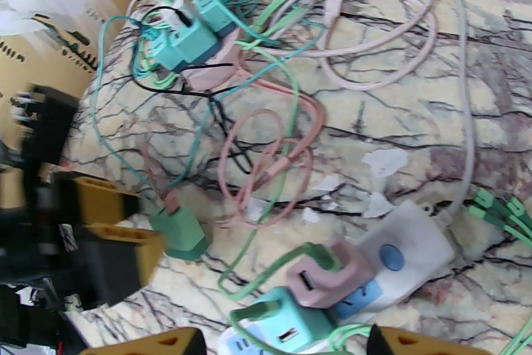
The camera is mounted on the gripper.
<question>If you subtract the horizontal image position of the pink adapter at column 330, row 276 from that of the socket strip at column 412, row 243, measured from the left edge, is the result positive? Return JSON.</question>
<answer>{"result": "yes"}</answer>
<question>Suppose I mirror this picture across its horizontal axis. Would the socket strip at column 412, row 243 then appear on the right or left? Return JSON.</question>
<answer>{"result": "right"}</answer>
